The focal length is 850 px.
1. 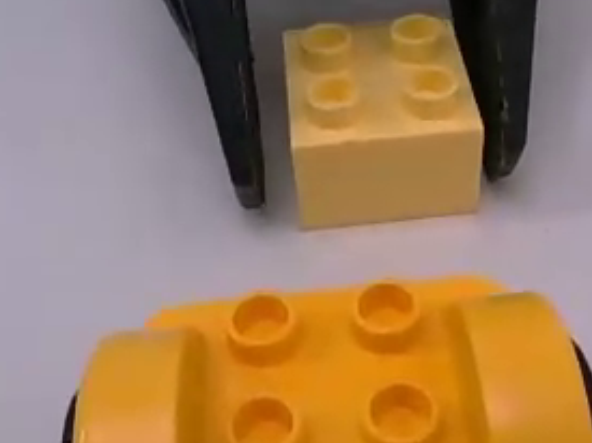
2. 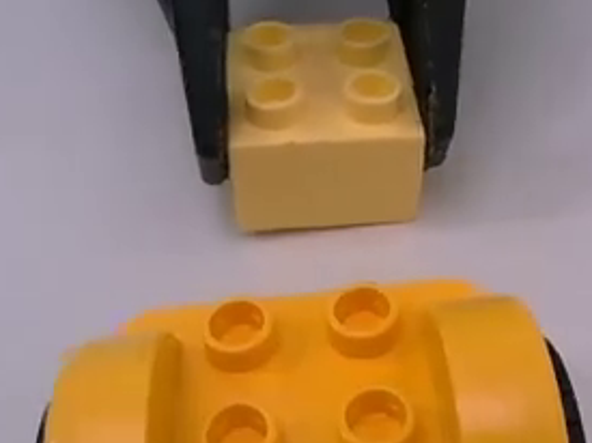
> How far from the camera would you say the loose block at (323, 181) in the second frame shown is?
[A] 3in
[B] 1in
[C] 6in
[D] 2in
[C] 6in
